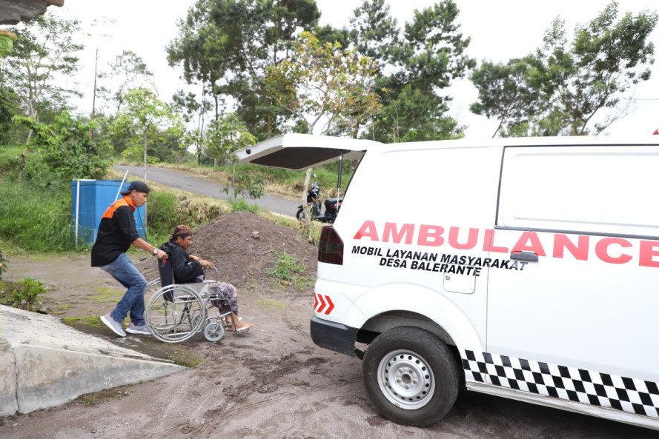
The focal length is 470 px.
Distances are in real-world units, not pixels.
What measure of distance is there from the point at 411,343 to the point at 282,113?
23.9 m

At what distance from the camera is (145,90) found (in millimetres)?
12756

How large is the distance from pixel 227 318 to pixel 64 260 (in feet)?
20.0

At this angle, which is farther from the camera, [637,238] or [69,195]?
[69,195]

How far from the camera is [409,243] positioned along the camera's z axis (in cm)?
347

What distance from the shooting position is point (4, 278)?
7783mm

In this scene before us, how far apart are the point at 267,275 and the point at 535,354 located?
610cm

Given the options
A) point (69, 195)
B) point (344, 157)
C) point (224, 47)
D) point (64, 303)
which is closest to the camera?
point (344, 157)

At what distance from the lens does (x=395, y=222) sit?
11.7ft

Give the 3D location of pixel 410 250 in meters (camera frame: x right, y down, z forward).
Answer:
(0.60, 0.23, 3.46)

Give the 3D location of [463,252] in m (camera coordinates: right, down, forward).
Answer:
(0.93, 0.23, 3.26)

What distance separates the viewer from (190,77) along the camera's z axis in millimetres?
34047

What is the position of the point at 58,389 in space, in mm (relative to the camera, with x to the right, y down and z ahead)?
(-2145, 1342, 3693)

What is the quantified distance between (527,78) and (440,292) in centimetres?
2969

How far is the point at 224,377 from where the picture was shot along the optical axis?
4329 mm

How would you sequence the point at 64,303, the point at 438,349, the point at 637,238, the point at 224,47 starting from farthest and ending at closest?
the point at 224,47
the point at 64,303
the point at 438,349
the point at 637,238

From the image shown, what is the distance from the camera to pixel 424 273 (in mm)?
3390

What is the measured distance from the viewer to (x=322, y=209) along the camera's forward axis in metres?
18.0

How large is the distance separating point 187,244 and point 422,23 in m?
23.9

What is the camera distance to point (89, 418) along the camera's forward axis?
3494 mm

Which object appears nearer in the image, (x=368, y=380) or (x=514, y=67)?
(x=368, y=380)

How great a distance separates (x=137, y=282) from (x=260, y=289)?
320cm

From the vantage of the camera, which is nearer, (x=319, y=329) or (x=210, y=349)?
(x=319, y=329)
